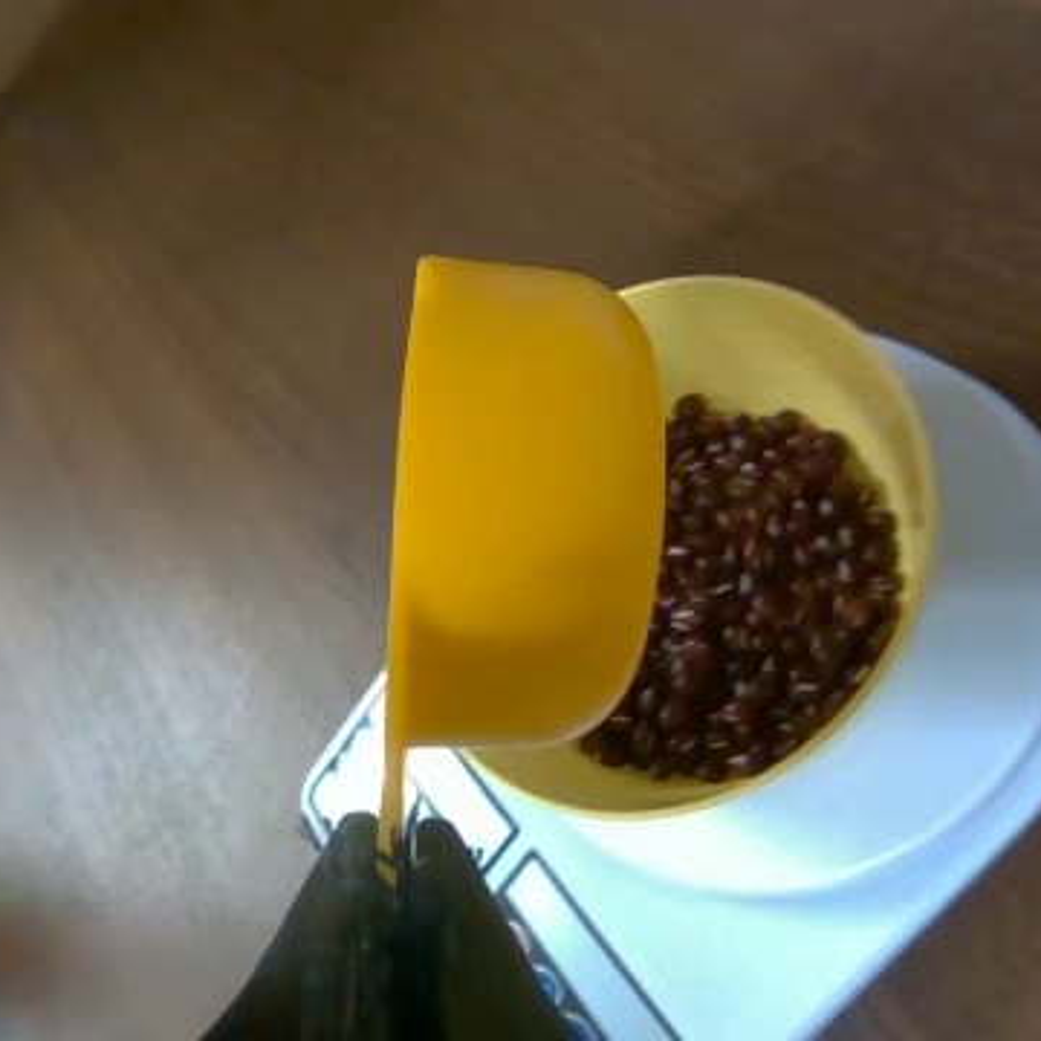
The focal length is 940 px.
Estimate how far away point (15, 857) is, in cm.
42.4
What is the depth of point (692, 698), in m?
0.21
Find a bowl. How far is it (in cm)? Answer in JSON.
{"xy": [753, 345], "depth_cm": 21.4}
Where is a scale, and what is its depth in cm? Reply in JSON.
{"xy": [715, 920], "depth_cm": 21.9}
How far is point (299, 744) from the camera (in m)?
0.35
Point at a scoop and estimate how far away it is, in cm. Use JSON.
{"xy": [527, 438], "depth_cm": 10.5}
